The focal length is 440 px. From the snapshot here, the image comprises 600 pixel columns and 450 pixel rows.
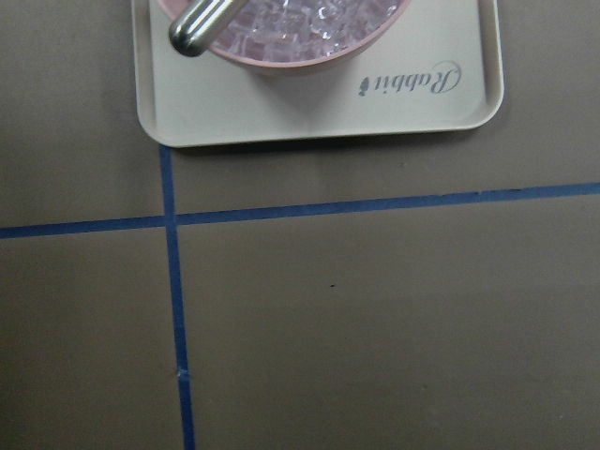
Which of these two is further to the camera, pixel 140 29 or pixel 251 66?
pixel 140 29

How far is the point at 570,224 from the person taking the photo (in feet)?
1.204

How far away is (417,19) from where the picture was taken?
37.1 centimetres

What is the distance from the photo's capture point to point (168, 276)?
382mm

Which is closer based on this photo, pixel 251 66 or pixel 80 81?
pixel 251 66

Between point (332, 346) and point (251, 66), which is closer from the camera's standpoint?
point (251, 66)

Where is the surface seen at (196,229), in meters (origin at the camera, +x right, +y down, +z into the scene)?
(-0.091, 0.001, 0.381)

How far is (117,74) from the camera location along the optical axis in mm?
386

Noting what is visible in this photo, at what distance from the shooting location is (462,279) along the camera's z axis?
0.370m

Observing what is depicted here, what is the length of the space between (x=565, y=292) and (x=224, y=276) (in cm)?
29.0

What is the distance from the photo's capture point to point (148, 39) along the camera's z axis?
1.252ft

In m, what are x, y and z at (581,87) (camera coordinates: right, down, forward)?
(0.239, -0.119, 0.368)

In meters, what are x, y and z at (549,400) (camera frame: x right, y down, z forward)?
(0.210, 0.146, 0.365)

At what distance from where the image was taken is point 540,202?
0.368 metres

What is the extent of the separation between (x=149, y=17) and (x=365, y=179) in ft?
0.777

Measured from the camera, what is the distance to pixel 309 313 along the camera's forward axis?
376 millimetres

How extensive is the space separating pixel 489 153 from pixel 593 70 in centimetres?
11.3

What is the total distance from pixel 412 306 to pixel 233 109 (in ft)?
0.748

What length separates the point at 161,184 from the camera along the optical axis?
383 millimetres

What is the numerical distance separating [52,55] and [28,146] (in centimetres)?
8.4

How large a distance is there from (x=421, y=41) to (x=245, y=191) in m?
0.198
